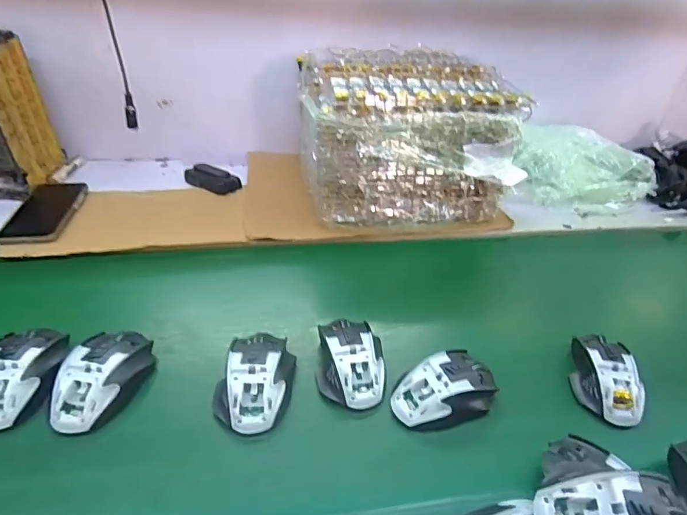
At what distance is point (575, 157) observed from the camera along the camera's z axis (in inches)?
32.71

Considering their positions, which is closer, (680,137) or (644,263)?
(680,137)

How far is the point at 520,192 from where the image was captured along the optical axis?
2.776 ft

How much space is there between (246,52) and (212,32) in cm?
6.3

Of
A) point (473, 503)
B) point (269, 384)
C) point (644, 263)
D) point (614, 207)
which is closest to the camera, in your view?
point (473, 503)

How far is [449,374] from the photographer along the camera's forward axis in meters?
0.462

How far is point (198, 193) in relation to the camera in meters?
0.788

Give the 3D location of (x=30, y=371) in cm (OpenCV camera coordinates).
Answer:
(-30.5, 11.2, 46.7)

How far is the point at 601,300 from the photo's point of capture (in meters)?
1.253

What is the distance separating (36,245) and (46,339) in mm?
203

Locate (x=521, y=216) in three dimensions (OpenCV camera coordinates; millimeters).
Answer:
(347, -80, 861)

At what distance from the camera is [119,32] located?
766 mm

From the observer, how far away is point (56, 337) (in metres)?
0.516

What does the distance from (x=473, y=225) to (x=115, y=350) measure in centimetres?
54.1

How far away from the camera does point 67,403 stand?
45.4 cm

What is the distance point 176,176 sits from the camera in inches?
33.34

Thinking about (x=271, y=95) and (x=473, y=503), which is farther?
(x=271, y=95)

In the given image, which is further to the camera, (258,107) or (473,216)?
(258,107)

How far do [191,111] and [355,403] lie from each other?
0.647 metres

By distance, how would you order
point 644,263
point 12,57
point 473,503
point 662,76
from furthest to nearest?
point 644,263, point 662,76, point 12,57, point 473,503

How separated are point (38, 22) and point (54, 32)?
0.025 m

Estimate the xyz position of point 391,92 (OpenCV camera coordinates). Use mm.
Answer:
(69, -232, 636)

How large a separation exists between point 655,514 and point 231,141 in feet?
2.732
